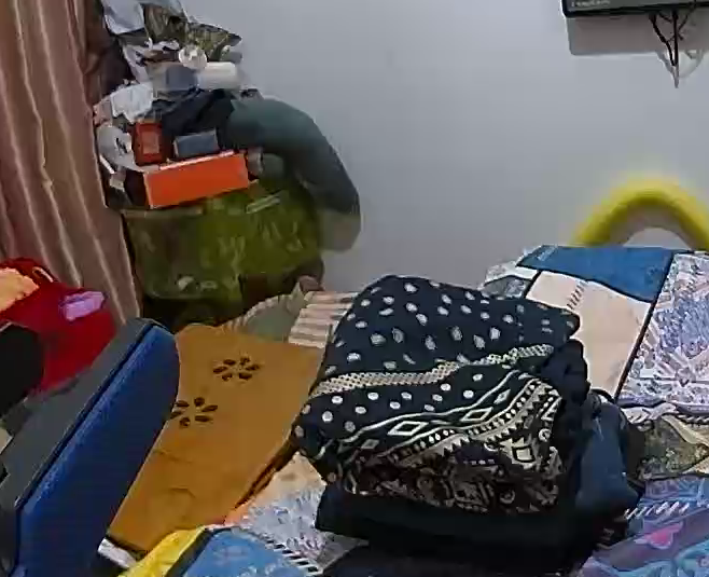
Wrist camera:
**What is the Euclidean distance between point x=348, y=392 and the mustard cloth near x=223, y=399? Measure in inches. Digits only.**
18.1

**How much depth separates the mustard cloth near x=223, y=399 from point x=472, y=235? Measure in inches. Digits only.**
31.9

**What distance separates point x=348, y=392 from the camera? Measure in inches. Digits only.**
22.9

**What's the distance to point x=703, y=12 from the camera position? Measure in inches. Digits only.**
48.9

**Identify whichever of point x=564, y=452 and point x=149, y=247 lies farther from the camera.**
point x=149, y=247

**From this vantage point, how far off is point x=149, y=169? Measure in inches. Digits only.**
65.4

